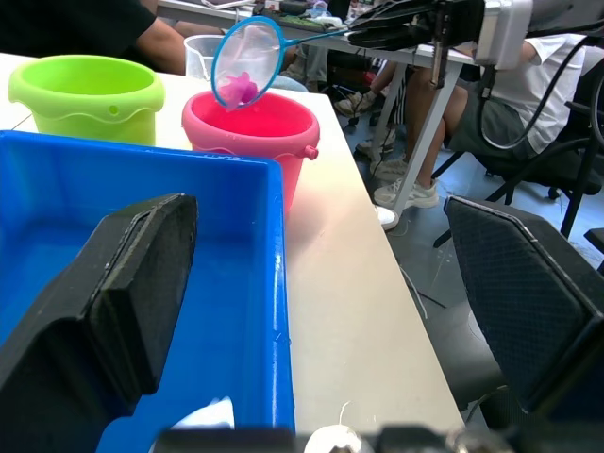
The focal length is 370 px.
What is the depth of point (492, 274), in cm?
7.8
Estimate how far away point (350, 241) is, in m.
0.357
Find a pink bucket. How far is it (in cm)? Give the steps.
Position in the image: (277, 129)
Endpoints: (199, 94), (301, 164)
Size in pixels = sqrt((301 - 199)^2 + (164 - 94)^2) = 124 px
Real size: about 10.7 cm
Depth = focal length * real size / size in pixels = 370 * 10.7 / 124 = 31.9 cm
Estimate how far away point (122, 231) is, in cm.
6.7
